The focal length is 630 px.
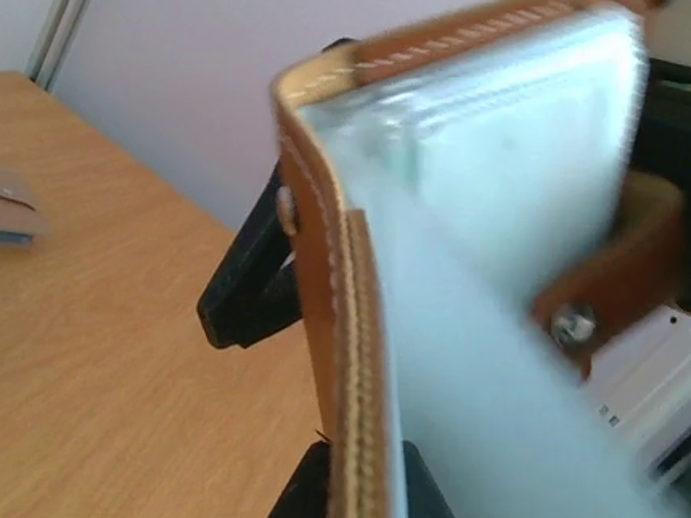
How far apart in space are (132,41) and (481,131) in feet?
2.751

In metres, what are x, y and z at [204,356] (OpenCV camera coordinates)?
(-0.134, 0.093, 0.606)

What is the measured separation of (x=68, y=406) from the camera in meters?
0.474

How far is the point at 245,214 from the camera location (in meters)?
0.865

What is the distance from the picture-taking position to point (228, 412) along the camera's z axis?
565mm

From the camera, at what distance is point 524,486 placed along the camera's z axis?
0.309ft

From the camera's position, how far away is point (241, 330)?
14.2 centimetres

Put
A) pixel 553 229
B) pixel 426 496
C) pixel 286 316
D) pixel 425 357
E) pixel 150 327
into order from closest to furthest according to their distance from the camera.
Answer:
pixel 426 496
pixel 425 357
pixel 553 229
pixel 286 316
pixel 150 327

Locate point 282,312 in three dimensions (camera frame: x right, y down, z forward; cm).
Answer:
(-1.5, 1.3, 15.1)

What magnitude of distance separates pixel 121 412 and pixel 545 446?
46.1 centimetres

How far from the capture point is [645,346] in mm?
474

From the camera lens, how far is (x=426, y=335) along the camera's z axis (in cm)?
9.6

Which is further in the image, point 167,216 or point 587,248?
point 167,216

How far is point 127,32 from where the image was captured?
2.736ft

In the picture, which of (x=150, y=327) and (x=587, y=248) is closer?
(x=587, y=248)

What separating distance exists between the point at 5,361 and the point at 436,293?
467mm

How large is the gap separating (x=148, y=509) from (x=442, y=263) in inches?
16.37

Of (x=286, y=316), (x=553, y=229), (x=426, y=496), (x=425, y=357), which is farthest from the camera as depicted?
(x=286, y=316)

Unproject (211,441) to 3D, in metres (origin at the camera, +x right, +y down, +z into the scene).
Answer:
(-0.112, 0.152, 0.527)

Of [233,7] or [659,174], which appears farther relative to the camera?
[233,7]

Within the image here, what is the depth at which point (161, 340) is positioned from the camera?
59.1 centimetres

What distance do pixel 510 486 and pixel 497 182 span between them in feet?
0.163
